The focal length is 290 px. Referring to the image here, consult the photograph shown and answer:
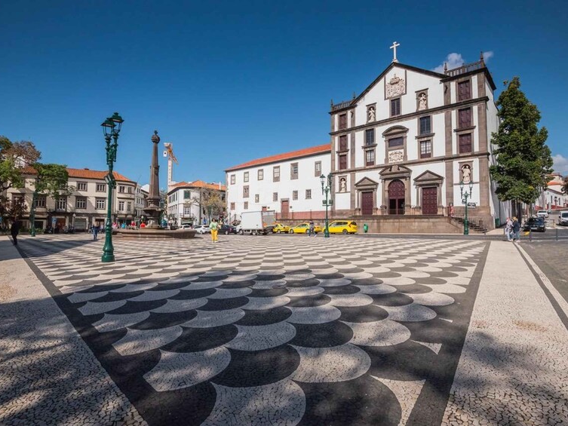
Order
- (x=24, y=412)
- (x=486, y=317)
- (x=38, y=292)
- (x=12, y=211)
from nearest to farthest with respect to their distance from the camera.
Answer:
(x=24, y=412), (x=486, y=317), (x=38, y=292), (x=12, y=211)

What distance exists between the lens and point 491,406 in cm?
182

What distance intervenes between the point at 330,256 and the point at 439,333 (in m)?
6.70

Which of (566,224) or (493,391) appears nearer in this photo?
(493,391)

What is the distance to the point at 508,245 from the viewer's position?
14193 millimetres

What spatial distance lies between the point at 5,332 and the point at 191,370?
2533mm

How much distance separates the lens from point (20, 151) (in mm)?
41535

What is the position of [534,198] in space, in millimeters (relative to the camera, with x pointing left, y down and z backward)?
(-24471, -1392, -27632)

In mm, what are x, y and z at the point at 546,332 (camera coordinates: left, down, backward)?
(-2825, 1284, -3042)

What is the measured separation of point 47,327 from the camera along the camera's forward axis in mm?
3355

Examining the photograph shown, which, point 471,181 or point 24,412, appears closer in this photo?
point 24,412

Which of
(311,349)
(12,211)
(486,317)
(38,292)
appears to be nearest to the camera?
(311,349)

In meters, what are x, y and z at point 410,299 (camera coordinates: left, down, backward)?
(-1.90, 1.30, -4.26)

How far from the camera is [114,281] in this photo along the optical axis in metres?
5.96

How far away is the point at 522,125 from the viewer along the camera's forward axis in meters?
26.5

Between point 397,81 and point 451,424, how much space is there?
37678 millimetres

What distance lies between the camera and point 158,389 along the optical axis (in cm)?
204

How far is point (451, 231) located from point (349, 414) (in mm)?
29086

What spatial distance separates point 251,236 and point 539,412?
2780cm

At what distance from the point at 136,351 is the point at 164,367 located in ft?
1.64

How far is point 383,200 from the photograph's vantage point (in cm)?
3335

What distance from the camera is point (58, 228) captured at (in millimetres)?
48407
